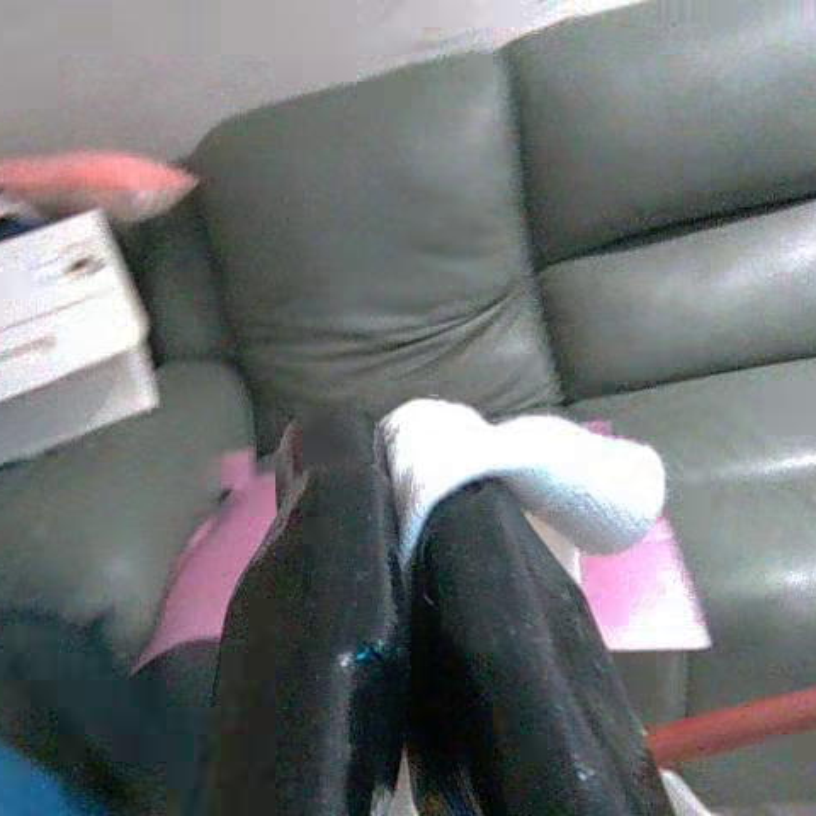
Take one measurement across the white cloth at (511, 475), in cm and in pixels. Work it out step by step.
Actual size ≈ 3.3 cm
Opposite edges: (392, 479), (663, 472)
Size in the image = √((663 − 392)² + (479 − 472)²) = 271 px
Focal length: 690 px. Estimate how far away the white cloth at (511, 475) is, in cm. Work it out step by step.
Distance from the camera = focal length × actual size / size in the image = 690 × 3.3 / 271 = 8.4 cm
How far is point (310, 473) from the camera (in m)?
0.074
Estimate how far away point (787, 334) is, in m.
0.970
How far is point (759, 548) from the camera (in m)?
0.677
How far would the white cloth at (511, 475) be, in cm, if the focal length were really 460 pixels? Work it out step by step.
Distance from the camera = focal length × actual size / size in the image = 460 × 3.3 / 271 = 5.6 cm
